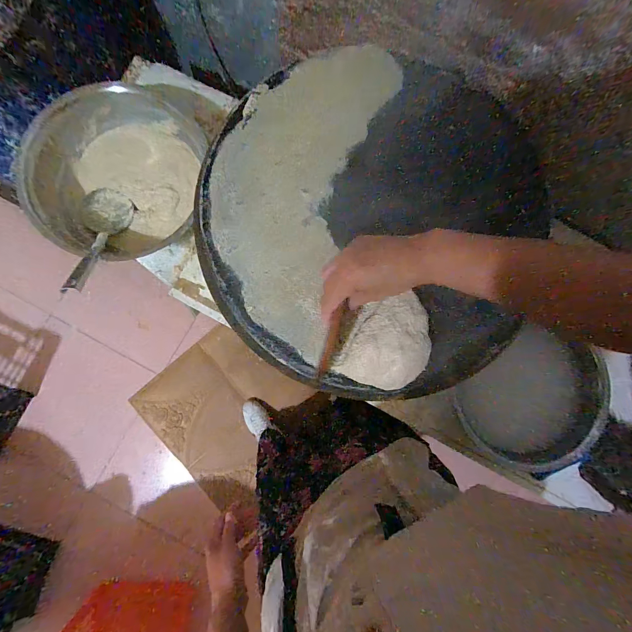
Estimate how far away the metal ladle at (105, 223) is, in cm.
64.7
